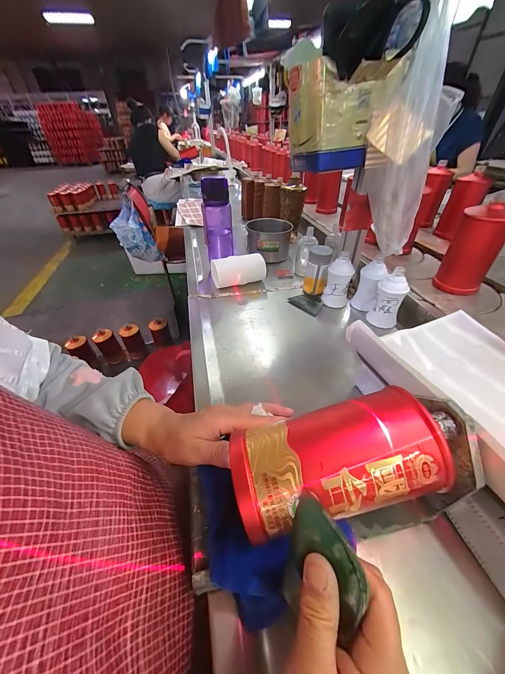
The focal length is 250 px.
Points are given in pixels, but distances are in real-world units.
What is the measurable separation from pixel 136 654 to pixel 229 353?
0.345m

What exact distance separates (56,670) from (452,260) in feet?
2.535

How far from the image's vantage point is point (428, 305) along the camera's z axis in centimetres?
52.0

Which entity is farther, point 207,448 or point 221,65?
point 221,65

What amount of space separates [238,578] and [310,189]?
122.4 centimetres

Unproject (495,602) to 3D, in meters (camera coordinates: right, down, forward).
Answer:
(0.216, 0.236, 0.224)

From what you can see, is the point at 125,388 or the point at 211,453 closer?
the point at 211,453

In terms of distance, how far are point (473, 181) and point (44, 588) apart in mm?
1118

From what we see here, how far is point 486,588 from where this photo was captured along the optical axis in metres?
0.231

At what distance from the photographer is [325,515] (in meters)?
0.167

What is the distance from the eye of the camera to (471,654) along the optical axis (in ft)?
0.660

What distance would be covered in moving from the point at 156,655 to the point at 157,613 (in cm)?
2.2

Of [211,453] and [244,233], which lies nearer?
[211,453]

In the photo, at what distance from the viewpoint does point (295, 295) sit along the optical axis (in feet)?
2.028

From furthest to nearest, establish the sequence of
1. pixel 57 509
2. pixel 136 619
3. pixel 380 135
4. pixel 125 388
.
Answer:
1. pixel 380 135
2. pixel 125 388
3. pixel 136 619
4. pixel 57 509

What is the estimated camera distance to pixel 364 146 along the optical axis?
1.345ft

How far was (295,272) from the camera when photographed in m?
0.705

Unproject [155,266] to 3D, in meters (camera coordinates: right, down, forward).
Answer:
(-0.827, -0.597, 2.135)

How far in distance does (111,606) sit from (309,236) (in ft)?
2.250

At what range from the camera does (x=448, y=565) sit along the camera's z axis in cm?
24.4

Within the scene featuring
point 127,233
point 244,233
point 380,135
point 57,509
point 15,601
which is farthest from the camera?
point 127,233

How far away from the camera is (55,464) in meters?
0.178

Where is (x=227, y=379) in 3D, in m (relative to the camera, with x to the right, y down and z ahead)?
(-0.042, 0.070, 0.420)
